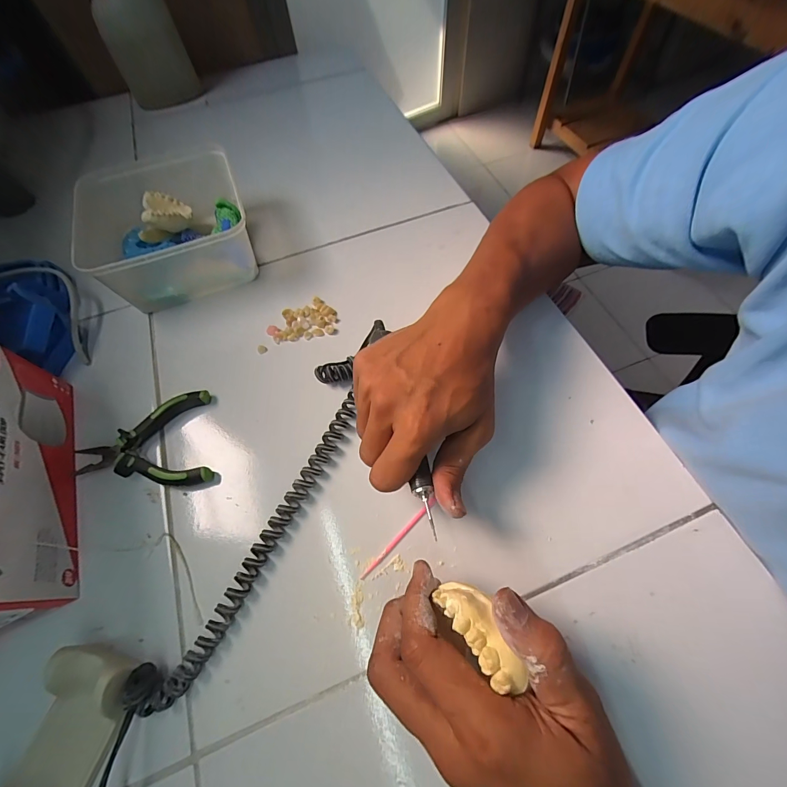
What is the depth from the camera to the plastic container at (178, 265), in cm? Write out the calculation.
Edge pixels: (71, 254), (245, 214)
True size across the line of sight: about 20.2 cm
Size in the image = sqrt((245 - 71)^2 + (254 - 214)^2) = 179 px
Focal length: about 360 px
Depth = focal length * true size / size in the image = 360 * 20.2 / 179 = 40.6 cm
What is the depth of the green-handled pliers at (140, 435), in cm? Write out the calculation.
Edge pixels: (76, 473), (216, 473)
True size across the line of sight: about 12.1 cm
Size in the image = 216 - 76 = 140 px
Depth = focal length * true size / size in the image = 360 * 12.1 / 140 = 31.1 cm
